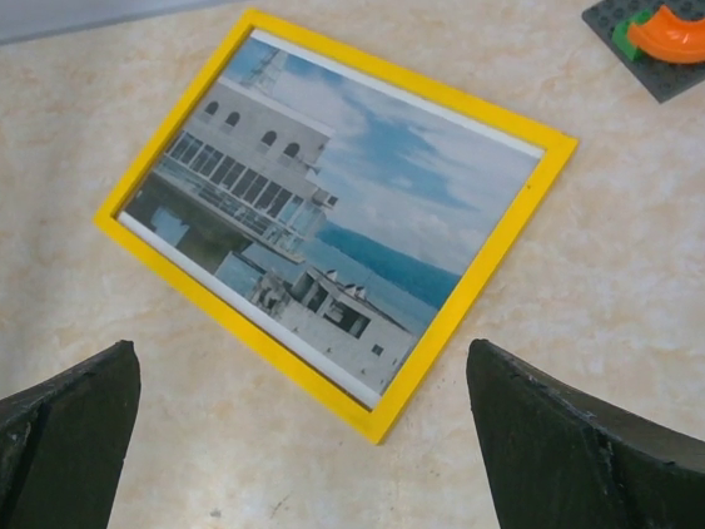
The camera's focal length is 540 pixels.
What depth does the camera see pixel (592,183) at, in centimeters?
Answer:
51.9 cm
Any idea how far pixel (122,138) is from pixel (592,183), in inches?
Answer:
22.2 in
